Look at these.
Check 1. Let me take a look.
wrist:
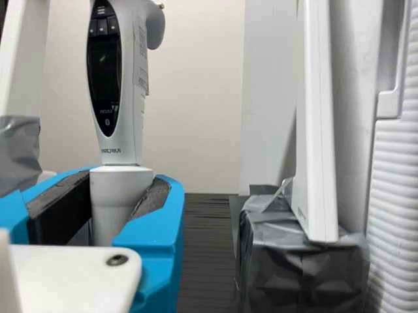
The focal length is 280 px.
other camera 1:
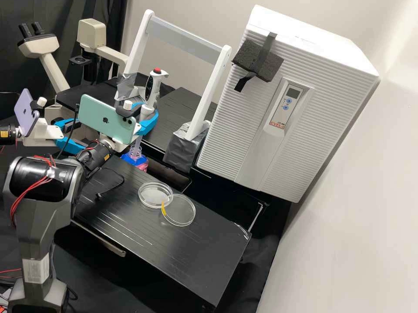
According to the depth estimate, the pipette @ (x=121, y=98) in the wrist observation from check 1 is 0.114 m from the camera.
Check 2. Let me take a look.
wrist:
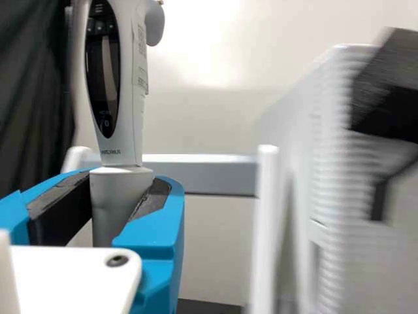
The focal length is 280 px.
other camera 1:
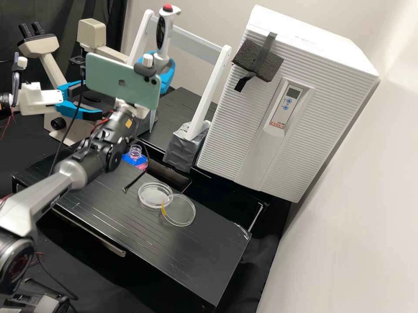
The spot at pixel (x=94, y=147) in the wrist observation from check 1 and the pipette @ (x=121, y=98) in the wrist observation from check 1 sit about 0.968 m from each other.
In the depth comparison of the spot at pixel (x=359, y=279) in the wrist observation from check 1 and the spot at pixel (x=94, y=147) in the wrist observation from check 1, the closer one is the spot at pixel (x=359, y=279) in the wrist observation from check 1.
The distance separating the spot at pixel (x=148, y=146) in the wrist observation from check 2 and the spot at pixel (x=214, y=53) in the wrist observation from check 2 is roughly 0.434 m.
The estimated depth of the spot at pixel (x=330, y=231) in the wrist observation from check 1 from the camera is 0.206 m.
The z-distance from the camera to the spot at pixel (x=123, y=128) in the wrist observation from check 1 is 0.117 m.
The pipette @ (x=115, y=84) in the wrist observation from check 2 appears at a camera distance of 0.111 m.
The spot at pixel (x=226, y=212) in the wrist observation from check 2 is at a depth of 0.992 m.
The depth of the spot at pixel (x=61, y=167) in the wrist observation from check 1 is 1.030 m.
